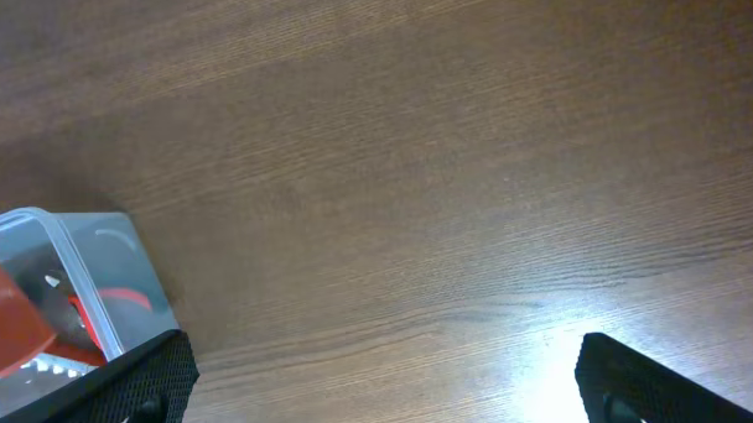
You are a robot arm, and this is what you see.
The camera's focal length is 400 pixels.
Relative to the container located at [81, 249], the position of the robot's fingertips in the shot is lower.
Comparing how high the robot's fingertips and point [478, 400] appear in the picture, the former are higher.
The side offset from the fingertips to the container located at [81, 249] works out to 213 millimetres left.
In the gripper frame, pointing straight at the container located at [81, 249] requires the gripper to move down.
